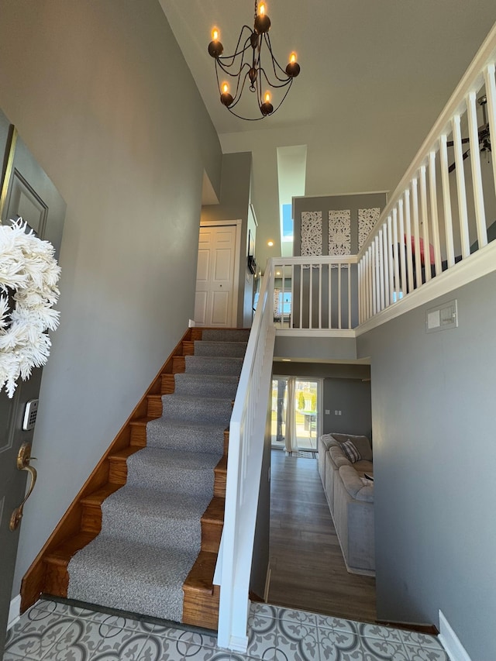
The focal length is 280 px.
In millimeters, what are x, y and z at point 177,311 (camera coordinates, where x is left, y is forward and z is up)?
(825, 3291, 225)

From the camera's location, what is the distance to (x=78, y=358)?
1.73 meters

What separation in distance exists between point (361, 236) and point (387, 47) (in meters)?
2.35

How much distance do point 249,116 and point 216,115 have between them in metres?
0.49

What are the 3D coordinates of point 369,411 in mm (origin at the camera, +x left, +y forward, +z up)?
(-3225, 7520, -2143)

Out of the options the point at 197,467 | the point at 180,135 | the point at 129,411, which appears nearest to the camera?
the point at 197,467

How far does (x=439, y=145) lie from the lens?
156 cm

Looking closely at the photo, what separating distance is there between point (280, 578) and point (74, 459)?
326 cm

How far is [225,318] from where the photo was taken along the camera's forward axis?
495cm

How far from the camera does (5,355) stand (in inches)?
31.6

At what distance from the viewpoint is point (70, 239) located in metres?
1.65

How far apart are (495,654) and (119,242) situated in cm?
285

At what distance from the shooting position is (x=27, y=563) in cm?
139

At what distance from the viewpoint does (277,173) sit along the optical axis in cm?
560

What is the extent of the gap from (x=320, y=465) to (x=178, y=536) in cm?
607

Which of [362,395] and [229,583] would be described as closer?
[229,583]

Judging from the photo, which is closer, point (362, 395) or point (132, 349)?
point (132, 349)

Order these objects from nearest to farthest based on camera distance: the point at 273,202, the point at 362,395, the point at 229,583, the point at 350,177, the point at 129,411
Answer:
the point at 229,583, the point at 129,411, the point at 350,177, the point at 273,202, the point at 362,395

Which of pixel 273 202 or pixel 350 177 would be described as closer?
pixel 350 177

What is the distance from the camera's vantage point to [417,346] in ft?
5.72

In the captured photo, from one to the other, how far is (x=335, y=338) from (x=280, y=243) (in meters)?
5.74

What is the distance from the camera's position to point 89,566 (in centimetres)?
144

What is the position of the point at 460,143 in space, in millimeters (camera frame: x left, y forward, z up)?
(-1027, 1365, 902)
